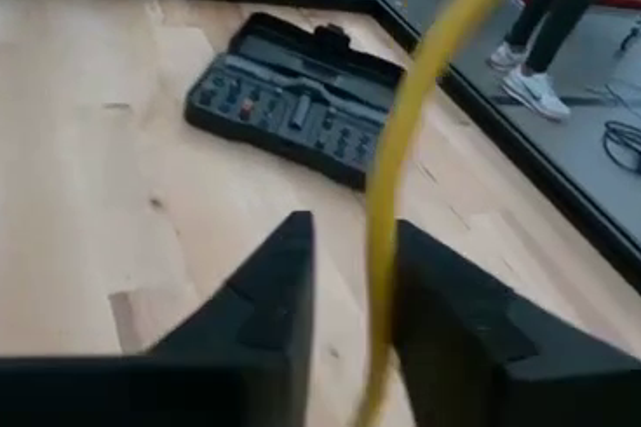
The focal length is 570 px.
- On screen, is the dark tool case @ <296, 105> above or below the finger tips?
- above
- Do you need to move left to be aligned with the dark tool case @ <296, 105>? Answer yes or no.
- yes
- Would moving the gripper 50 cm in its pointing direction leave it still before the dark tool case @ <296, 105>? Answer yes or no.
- no
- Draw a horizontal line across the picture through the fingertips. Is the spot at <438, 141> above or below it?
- above
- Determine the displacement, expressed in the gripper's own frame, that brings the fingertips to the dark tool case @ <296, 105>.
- left by 1.3 cm, down by 6.8 cm, forward by 31.4 cm
